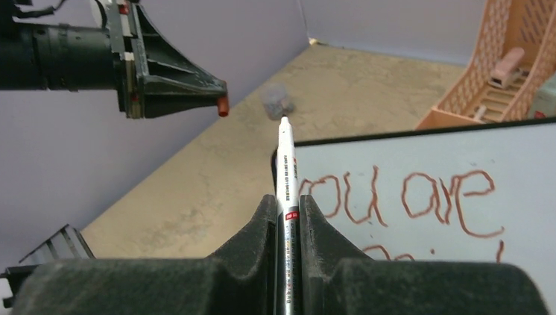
Question: Compare the point at column 279, row 231 with the point at column 289, row 43: which one is closer to the camera?
Answer: The point at column 279, row 231.

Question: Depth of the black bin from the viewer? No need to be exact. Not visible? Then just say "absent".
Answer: absent

Question: How far would I have to move to get from the point at column 220, row 203 to the cap at column 224, row 105 in a straight line? No need to be exact. Not visible? Then just say "absent".
Answer: 27 cm.

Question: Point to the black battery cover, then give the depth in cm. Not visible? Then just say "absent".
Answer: absent

Question: what is distance of the point at column 298, row 228 to the camera
No need to be exact.
Answer: 12 cm.

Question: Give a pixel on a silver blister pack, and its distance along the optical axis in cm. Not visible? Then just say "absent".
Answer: absent

